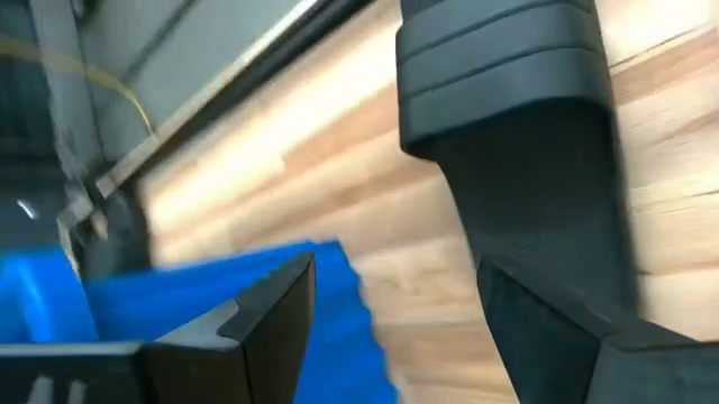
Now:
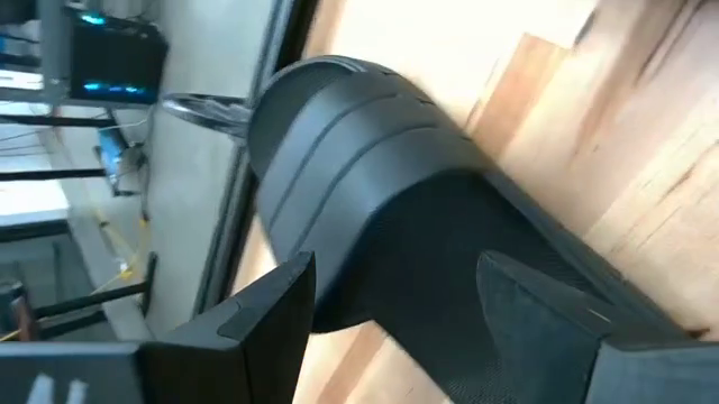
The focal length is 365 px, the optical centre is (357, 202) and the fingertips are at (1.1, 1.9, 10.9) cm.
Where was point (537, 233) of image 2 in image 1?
[612, 174]
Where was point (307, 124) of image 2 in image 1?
out of view
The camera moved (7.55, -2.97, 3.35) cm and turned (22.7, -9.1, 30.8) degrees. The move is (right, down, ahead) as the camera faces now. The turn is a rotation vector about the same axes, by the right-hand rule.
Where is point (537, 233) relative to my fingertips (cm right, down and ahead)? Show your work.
Same point in image 1: (612, 174)
Lens distortion: small
Without the rotation = (612, 174) rotated by (-22.7, 9.1, -30.8) degrees = (679, 161)
Shift in x = 679 − 537 = 142 px
Pixels from centre = 679 − 357 = 322 px
Depth = (focal length × move right − pixels from centre × move ahead) / shift = (365 × 7.55 − 322 × 3.35) / 142 = (2755.75 − 1078.7) / 142 = 1677.05 / 142 = 11.8 cm
Right of the camera = (x − centre x) × depth / focal length = (537 − 357) × 11.8 / 365 = 5.8 cm
Down from the camera = (y − centre y) × depth / focal length = (233 − 202) × 11.8 / 365 = 1.0 cm
Offset = (right, down, depth) − fingertips = (5.8, 1.0, 11.8) − (1.1, 1.9, 10.9) = (4.7, -0.9, 0.9) cm
Is that point where the fingertips would close? maybe
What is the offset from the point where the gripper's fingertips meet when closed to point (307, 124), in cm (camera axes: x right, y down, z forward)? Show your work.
Same point in image 1: out of view, so can't triangulate
Depth ≈ 14.2 cm
Right of the camera = (x − centre x) × depth / focal length = (307 − 357) × 14.2 / 365 = -1.9 cm
Down from the camera = (y − centre y) × depth / focal length = (124 − 202) × 14.2 / 365 = -3.0 cm
Offset = (right, down, depth) − fingertips = (-1.9, -3.0, 14.2) − (1.1, 1.9, 10.9) = (-3.0, -4.9, 3.3) cm
Is that point where the fingertips would close? no
